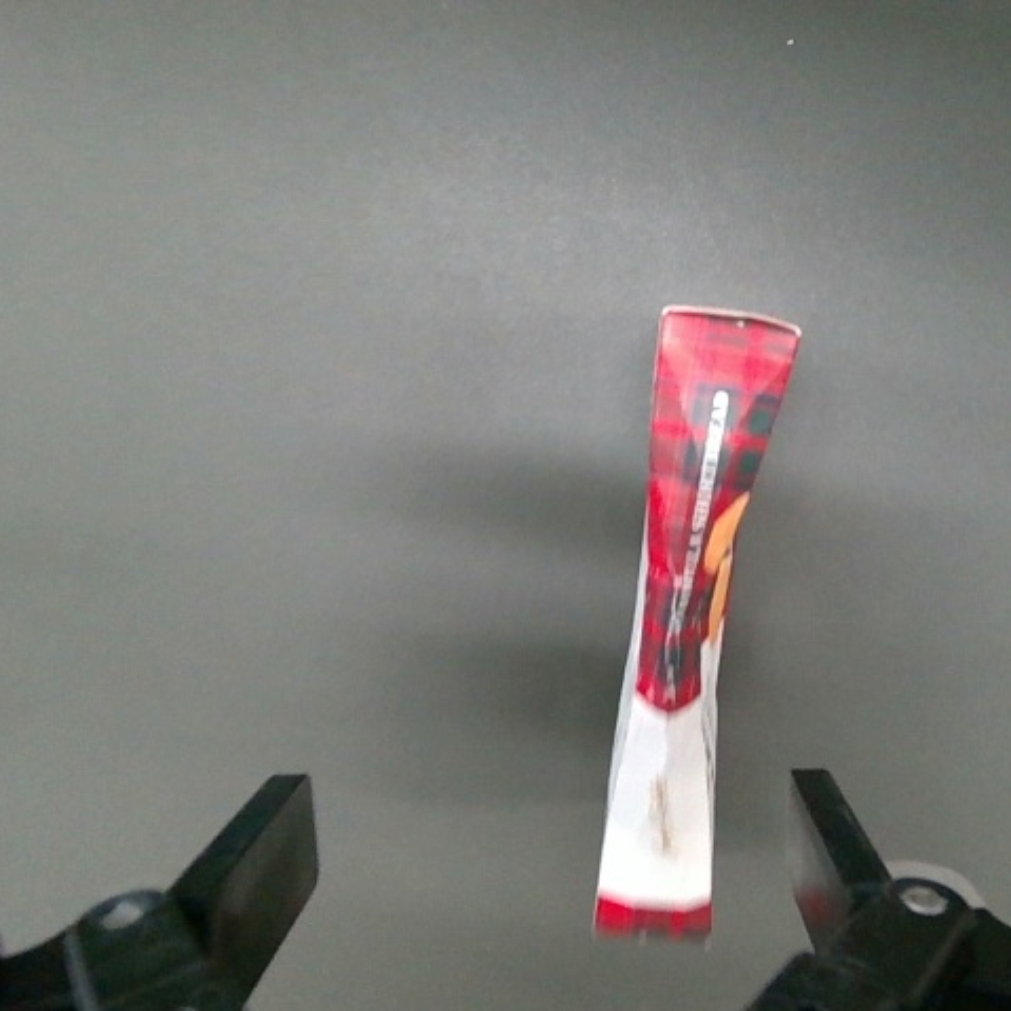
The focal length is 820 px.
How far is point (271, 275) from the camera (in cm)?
34.2
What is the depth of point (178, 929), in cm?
10.1
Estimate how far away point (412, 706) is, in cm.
37.2
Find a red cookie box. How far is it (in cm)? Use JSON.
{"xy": [689, 611], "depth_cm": 25.8}
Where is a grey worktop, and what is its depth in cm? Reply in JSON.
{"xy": [241, 317], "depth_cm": 34.6}
